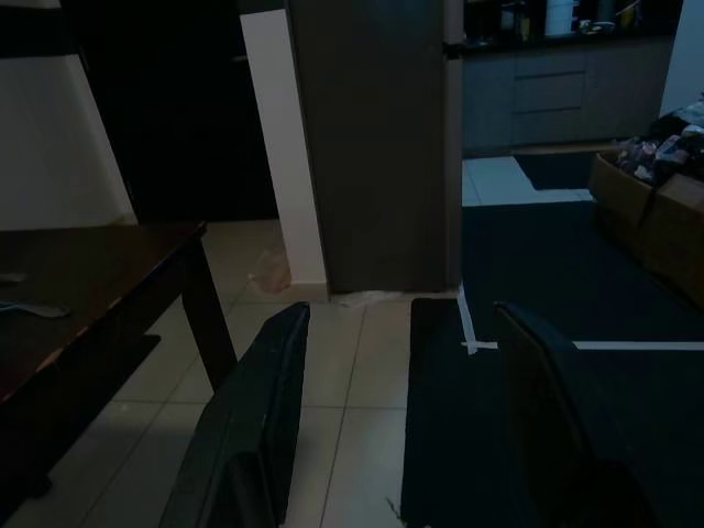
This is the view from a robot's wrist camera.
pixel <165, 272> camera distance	576 mm
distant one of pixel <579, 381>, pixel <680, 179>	pixel <680, 179>
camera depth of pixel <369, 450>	1027 mm
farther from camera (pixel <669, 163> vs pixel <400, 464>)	pixel <669, 163>
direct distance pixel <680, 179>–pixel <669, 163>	96 mm
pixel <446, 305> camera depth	1505 mm
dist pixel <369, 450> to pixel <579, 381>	1035 mm
